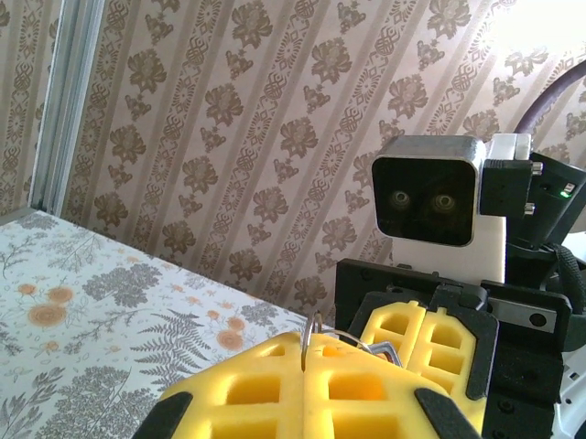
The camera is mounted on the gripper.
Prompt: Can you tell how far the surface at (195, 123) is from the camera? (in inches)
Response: 24.8 inches

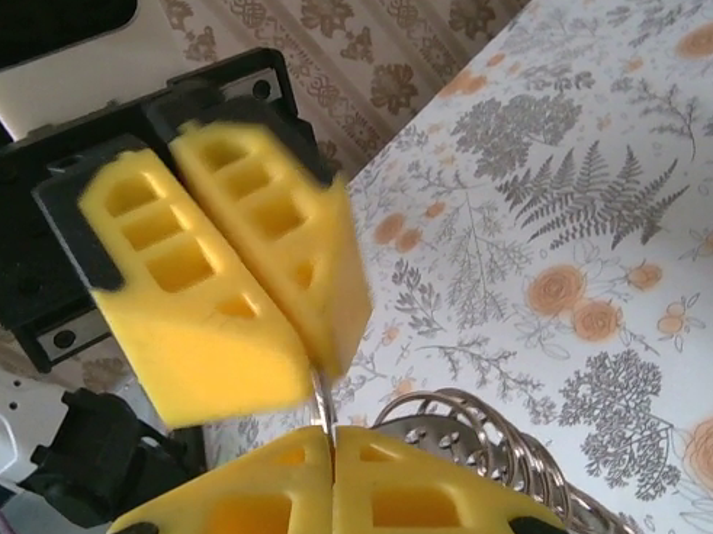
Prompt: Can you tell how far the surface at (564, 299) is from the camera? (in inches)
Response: 15.2 inches

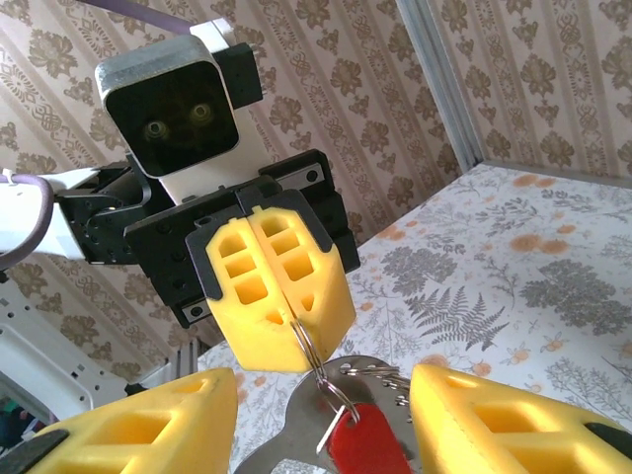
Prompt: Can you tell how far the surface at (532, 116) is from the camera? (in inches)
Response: 26.7 inches

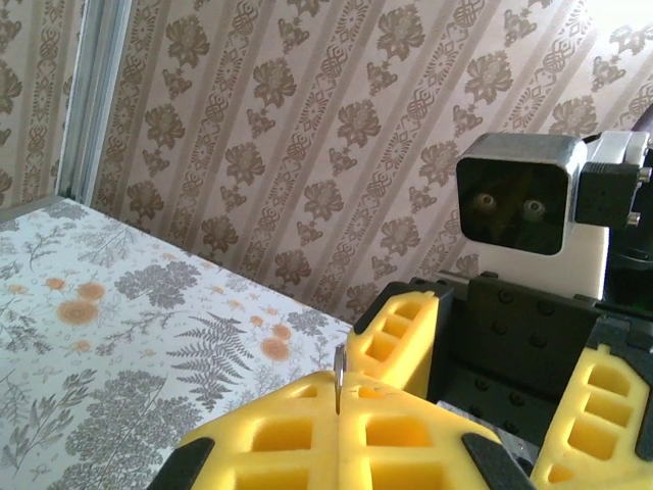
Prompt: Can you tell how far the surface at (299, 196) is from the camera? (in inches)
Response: 26.0 inches

